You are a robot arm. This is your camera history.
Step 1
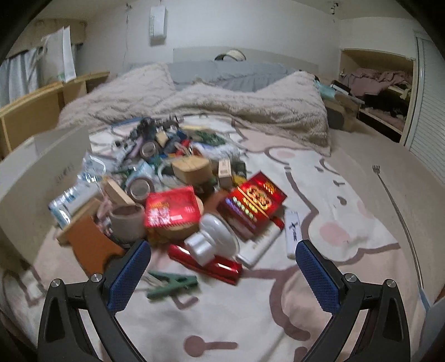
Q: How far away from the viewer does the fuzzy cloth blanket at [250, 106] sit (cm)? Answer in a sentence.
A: The photo places the fuzzy cloth blanket at [250, 106] at a depth of 48.7 centimeters.
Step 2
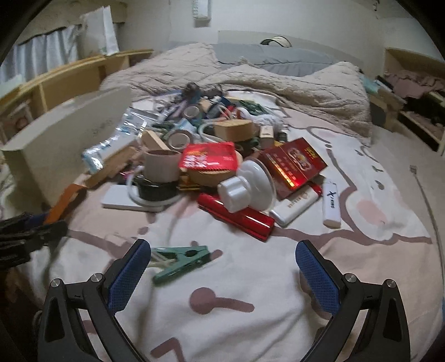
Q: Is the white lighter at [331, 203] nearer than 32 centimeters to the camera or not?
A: yes
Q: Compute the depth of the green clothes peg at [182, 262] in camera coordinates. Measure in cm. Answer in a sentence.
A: Looking through the camera, the green clothes peg at [182, 262] is about 12.3 centimeters away.
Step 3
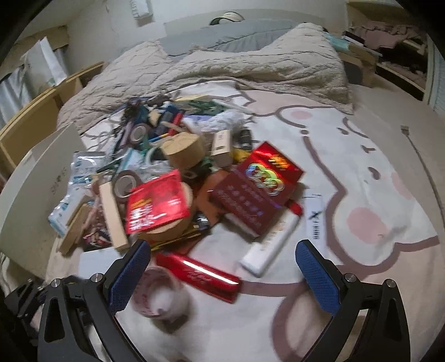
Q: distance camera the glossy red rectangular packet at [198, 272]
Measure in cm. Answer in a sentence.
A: The depth of the glossy red rectangular packet at [198, 272] is 13.0 centimeters.
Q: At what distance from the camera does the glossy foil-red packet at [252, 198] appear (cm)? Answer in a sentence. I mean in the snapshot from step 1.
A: From where the picture was taken, the glossy foil-red packet at [252, 198] is about 20.9 centimeters away.
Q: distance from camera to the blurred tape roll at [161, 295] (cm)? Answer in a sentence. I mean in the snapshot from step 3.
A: The range from the camera to the blurred tape roll at [161, 295] is 12.6 centimeters.
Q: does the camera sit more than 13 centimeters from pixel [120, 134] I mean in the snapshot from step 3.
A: yes
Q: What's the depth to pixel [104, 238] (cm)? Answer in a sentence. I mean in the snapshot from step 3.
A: The camera's distance to pixel [104, 238] comes out to 16.7 centimeters.
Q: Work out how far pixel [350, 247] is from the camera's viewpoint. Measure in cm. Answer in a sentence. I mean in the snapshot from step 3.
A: Pixel [350, 247] has a depth from the camera of 11.8 centimeters.
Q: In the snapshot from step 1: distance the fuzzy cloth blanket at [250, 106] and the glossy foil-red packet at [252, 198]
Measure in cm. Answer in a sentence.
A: Taking depth into account, the fuzzy cloth blanket at [250, 106] and the glossy foil-red packet at [252, 198] are 39.5 centimeters apart.
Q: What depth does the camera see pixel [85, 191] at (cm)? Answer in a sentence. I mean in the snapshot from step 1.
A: The camera's distance to pixel [85, 191] comes out to 19.7 centimeters.
